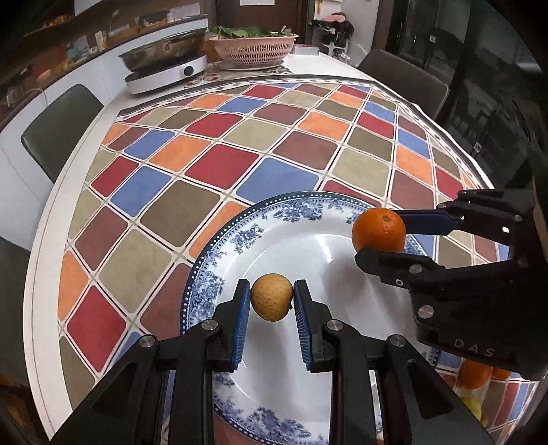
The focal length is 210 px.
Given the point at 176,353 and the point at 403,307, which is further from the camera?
the point at 403,307

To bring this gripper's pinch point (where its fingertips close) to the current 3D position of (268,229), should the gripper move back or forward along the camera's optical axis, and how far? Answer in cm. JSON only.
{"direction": "forward", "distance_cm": 5.0}

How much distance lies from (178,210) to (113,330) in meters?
0.138

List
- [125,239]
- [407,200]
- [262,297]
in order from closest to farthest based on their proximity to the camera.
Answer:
[262,297] < [125,239] < [407,200]

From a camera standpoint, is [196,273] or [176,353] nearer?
[176,353]

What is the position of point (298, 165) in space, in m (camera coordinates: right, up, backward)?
(0.032, 0.079, -0.237)

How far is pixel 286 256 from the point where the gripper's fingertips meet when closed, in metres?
0.046

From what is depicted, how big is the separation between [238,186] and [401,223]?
161mm

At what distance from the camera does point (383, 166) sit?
0.245 meters

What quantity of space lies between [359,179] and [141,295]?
258 mm

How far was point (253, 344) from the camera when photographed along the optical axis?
0.448 ft

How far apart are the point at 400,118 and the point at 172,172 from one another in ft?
1.466

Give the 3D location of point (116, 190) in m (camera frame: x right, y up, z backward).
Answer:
(-0.205, 0.057, -0.220)

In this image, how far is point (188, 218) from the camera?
19.7 centimetres

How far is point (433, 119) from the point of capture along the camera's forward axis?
1.341 ft

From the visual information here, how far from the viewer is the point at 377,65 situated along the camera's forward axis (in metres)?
0.503

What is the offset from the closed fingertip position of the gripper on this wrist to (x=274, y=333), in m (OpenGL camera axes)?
(0.003, -0.039, -0.011)

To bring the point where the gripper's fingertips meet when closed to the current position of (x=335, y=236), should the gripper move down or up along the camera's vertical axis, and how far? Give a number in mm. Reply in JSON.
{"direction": "up", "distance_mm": 32}

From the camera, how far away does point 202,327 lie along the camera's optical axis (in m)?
0.073

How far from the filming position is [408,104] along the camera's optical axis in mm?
400

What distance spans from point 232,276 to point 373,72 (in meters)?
0.809

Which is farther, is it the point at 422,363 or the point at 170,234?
the point at 170,234

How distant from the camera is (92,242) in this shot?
0.589 feet

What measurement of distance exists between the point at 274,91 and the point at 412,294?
1.393ft

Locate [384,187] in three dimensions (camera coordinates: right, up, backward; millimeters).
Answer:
(136, 55, -224)

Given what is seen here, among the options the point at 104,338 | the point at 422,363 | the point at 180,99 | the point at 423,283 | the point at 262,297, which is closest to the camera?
the point at 422,363

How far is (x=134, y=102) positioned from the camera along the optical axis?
0.386 metres
